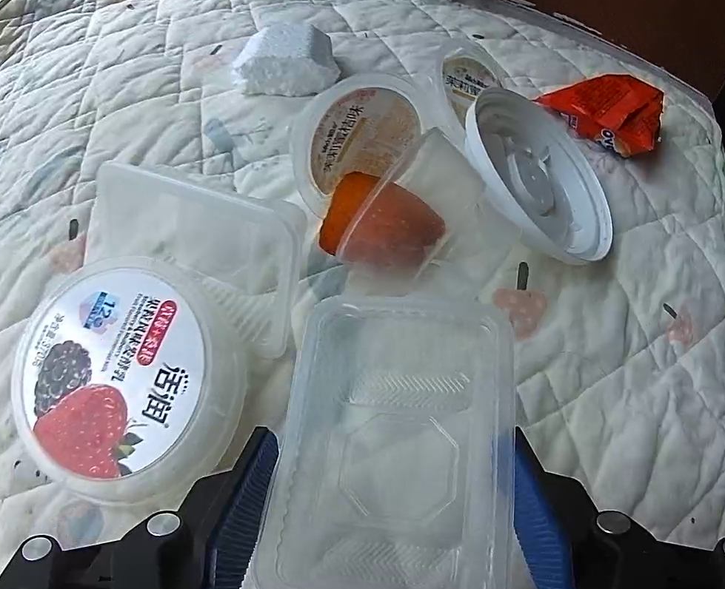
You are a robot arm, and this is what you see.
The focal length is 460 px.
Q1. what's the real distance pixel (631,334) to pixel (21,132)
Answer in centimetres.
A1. 39.3

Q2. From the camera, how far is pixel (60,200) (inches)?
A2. 8.1

